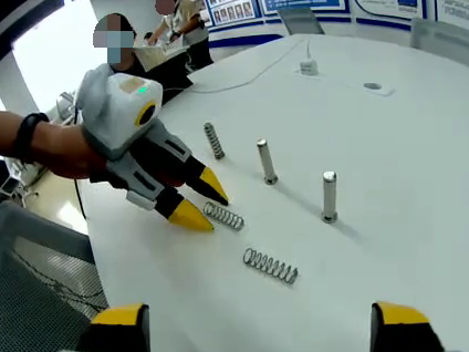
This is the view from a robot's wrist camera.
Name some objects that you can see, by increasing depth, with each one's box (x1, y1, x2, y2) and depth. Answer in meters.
metal spring: [243, 248, 298, 284]; 0.206 m
silver metal pin: [322, 172, 337, 224]; 0.221 m
metal spring: [204, 201, 244, 230]; 0.251 m
silver metal pin: [257, 138, 278, 185]; 0.275 m
metal spring: [204, 123, 225, 159]; 0.317 m
white power adapter: [300, 40, 319, 76]; 0.490 m
gray mesh chair: [278, 8, 324, 35]; 1.555 m

